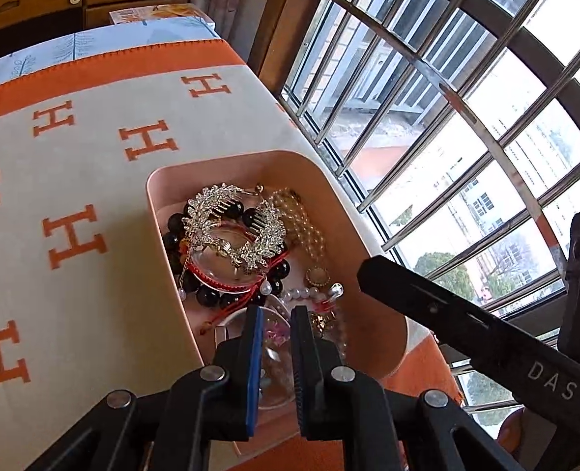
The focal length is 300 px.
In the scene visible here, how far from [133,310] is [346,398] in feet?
0.517

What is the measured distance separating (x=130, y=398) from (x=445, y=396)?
0.272 feet

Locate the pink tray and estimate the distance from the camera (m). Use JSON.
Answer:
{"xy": [174, 181], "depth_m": 0.196}

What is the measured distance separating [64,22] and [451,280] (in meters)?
1.253

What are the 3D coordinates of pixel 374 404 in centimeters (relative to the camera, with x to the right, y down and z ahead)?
(2.1, 4.1, 6.4)

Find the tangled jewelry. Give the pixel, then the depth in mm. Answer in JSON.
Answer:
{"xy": [238, 241], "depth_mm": 204}

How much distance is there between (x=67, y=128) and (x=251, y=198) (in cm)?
19.6

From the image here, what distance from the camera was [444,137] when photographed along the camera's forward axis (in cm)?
50.2

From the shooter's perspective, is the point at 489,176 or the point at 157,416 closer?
the point at 157,416

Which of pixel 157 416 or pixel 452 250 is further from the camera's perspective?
pixel 452 250

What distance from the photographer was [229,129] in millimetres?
280

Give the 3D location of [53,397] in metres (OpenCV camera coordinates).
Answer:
(-0.147, 0.103, 0.126)

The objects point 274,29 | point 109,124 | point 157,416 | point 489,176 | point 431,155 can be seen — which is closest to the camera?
point 157,416

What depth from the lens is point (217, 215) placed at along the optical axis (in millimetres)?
205

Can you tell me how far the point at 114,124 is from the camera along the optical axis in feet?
0.780

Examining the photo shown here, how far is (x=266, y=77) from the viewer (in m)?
0.837

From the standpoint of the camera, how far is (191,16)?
0.395m

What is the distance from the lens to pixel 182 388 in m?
0.066

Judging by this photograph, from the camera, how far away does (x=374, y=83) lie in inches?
24.44
